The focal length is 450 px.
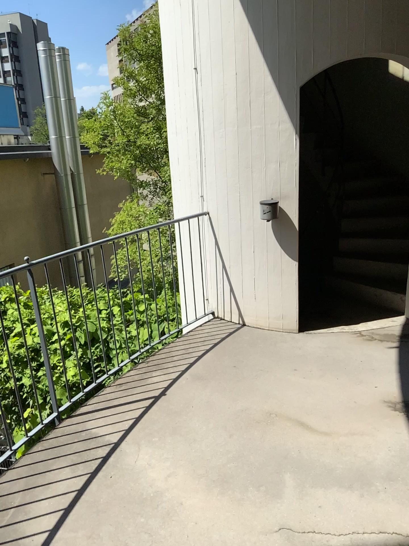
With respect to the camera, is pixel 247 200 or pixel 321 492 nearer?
pixel 321 492

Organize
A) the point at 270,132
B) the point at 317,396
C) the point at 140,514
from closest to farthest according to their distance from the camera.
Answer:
1. the point at 140,514
2. the point at 317,396
3. the point at 270,132

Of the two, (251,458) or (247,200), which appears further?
(247,200)

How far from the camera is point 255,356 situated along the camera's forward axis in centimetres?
355

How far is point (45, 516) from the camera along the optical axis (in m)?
2.09

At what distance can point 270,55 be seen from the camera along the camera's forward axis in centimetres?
342

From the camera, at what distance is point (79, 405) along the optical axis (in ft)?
9.59

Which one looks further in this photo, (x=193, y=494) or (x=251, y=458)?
(x=251, y=458)

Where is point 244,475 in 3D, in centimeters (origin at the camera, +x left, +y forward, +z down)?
(-21, 228, 104)

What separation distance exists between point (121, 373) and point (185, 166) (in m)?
2.05

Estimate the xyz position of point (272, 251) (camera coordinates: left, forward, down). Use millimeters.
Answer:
(-582, 3826, -129)

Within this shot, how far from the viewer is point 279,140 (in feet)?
11.7

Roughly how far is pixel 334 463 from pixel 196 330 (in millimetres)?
1938

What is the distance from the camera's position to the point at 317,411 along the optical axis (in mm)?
2775

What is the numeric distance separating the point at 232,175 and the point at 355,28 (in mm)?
1399

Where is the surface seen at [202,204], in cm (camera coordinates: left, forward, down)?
(1, 422, -58)

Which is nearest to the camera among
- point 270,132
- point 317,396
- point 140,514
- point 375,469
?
point 140,514

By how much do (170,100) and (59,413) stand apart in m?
2.91

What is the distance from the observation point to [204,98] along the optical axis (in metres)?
3.88

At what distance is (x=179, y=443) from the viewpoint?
255 cm

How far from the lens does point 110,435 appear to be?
2646 mm

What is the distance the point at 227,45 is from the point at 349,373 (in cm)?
267

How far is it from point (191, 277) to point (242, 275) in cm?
55
